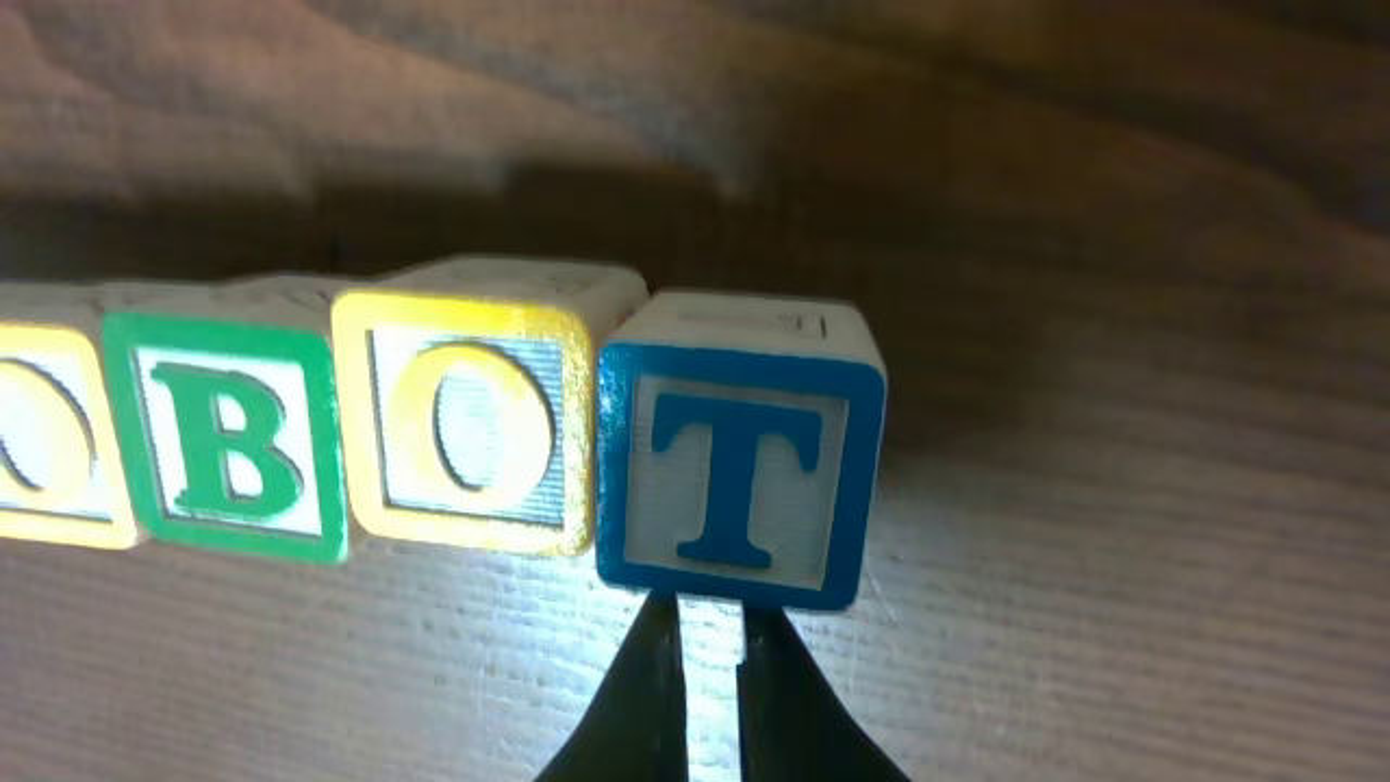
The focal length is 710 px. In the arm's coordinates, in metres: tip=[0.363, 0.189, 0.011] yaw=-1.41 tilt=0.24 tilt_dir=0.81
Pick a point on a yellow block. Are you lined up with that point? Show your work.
Yellow block: pixel (66, 507)
Spot straight below the gripper: (706, 572)
Offset right in the image ≈ -0.080 m
Offset up in the image ≈ 0.019 m
Image right, in the arm's axes = (cos(yaw), sin(yaw)) = (cos(-1.41), sin(-1.41)) = (0.160, -0.987)
Image up, in the arm's axes = (-sin(yaw), cos(yaw)) = (0.987, 0.160)
Move = offset right × image right + offset up × image up = -0.080 × (0.160, -0.987) + 0.019 × (0.987, 0.160) = (0.006, 0.082) m
Target = tip + move = (0.363, 0.189) + (0.006, 0.082) = (0.369, 0.271) m
Distance to move = √(0.006² + 0.082²) = 0.082 m
Lined up (within 0.02 m)? 0.082 ≥ 0.02, so no
